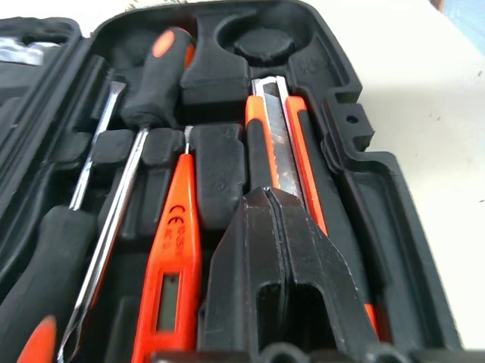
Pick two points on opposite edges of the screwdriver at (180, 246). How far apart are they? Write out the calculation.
Real size ≈ 1.6 cm
Opposite edges: (153, 243), (200, 249)
Size in the image = √((200 - 153)² + (249 - 243)²) = 47 px
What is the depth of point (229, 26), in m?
0.18
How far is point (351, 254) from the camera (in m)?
0.10
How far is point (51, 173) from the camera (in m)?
0.12
